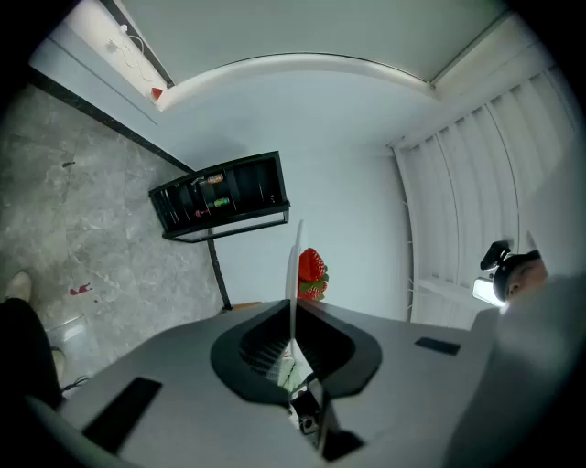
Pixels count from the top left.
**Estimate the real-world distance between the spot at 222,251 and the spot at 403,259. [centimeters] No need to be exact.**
Just about 224 centimeters.

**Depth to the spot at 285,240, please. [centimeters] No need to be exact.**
Roughly 157 centimeters.

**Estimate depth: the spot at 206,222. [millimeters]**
Depth: 935 millimeters.

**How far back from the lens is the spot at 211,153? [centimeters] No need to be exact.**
Roughly 115 centimeters from the viewpoint.

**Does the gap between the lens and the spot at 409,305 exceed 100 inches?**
No.

